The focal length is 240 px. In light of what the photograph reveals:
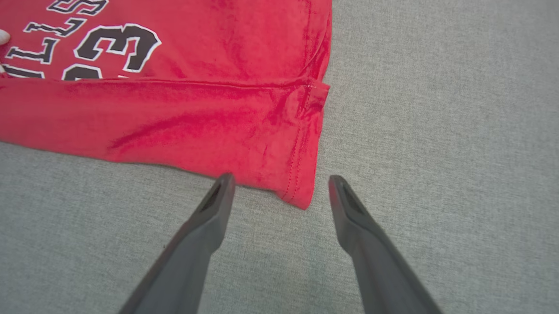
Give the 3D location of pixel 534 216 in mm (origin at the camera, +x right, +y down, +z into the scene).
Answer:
(178, 42, 161)

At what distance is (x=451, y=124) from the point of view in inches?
7.19

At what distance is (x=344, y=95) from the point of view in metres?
0.189

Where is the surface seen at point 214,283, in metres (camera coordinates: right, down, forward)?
(-0.043, 0.083, 0.152)

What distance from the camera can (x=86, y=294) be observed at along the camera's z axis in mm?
152

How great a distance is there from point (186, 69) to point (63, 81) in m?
0.107

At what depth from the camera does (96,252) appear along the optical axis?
0.157m

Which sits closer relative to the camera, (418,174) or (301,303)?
(301,303)

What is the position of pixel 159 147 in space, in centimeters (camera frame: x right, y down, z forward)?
(-8.8, -0.7, 16.9)

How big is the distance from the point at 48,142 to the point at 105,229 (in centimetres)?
8.8

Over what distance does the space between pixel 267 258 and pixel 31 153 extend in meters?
0.206

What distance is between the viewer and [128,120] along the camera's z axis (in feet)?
0.562

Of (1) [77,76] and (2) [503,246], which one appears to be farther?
(1) [77,76]

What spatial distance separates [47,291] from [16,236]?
0.050 meters

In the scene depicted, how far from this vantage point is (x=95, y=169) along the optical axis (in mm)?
172

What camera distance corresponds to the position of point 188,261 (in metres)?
0.065

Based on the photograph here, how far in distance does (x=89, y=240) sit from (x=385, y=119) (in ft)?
0.769

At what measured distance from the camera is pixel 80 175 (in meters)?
0.171

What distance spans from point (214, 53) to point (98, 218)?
0.156m

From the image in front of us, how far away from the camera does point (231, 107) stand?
174mm

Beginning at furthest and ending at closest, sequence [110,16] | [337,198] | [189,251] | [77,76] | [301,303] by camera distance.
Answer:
[110,16], [77,76], [301,303], [337,198], [189,251]

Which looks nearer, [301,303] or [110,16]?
[301,303]

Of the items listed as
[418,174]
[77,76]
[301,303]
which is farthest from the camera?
[77,76]
